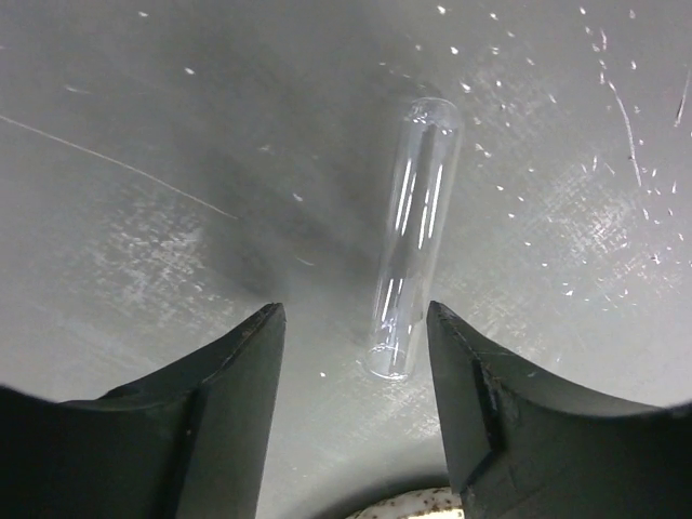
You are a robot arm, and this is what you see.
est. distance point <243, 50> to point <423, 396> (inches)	6
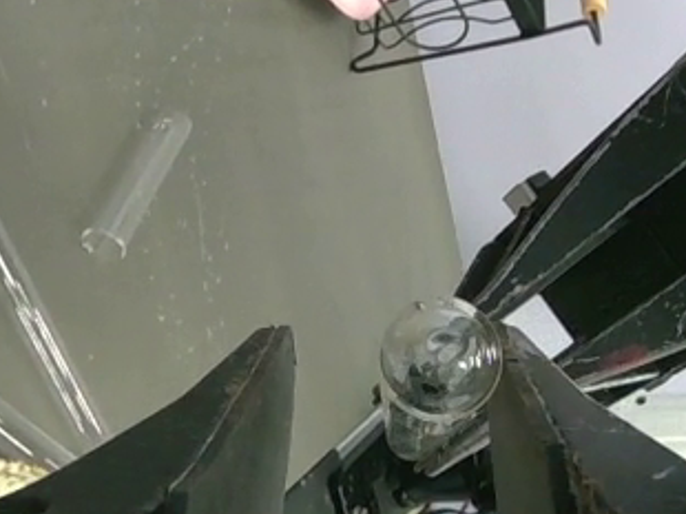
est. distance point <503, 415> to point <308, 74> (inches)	22
